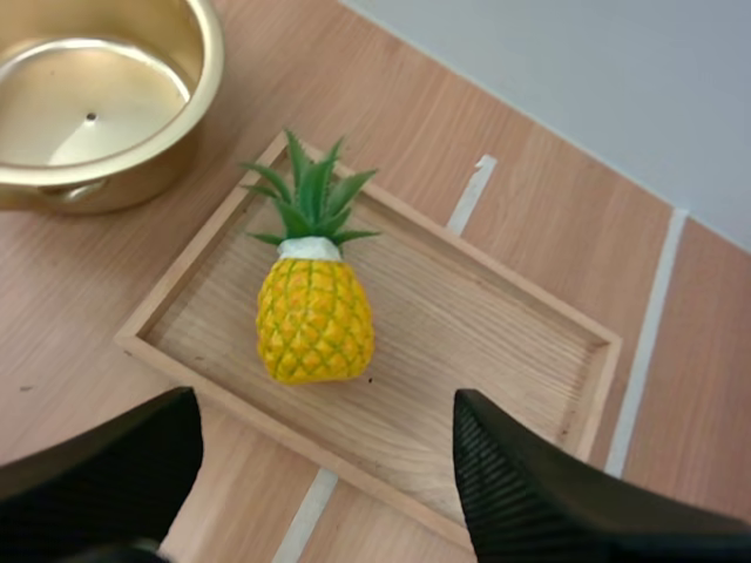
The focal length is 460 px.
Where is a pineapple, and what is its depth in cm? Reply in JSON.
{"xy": [313, 325], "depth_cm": 21.3}
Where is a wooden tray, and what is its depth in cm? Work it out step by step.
Position in the image: (460, 321)
Edge pixels: (313, 460), (449, 233)
Apparent size = sqrt((449 - 313)^2 + (460 - 233)^2) = 265 px
Actual size ≈ 15.8 cm
Distance from the camera = focal length * actual size / apparent size = 460 * 15.8 / 265 = 27.4 cm
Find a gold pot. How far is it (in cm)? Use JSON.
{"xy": [110, 81], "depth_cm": 29.3}
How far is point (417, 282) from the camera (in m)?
0.29
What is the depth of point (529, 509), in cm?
6.9
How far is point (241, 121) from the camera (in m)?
0.31
